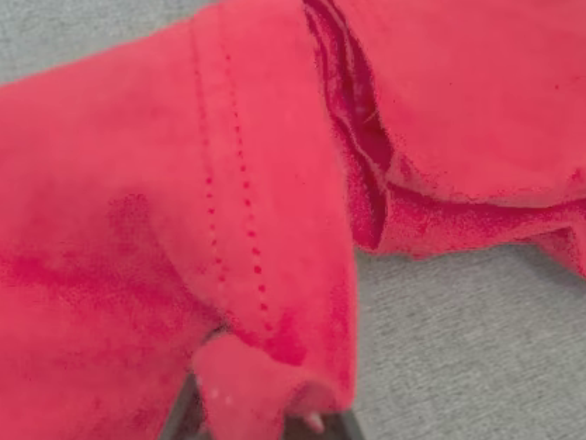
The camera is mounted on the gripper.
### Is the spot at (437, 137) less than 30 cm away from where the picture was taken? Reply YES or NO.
YES

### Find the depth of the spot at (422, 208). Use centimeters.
Looks like 17.2 cm.

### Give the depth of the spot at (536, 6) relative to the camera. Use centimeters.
About 22.5 cm from the camera.

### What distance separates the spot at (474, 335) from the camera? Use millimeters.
I'd estimate 196 mm.

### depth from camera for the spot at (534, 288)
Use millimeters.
It's 207 mm away.

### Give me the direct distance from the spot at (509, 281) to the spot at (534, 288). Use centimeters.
Just about 0.8 cm.

